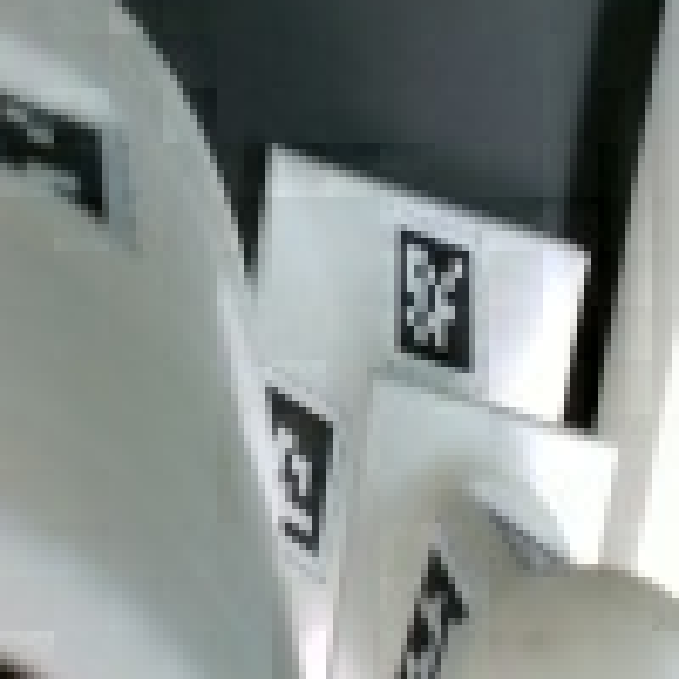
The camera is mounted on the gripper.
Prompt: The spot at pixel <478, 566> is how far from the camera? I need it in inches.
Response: It's about 7.9in away.

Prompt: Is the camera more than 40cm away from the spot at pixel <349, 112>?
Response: no

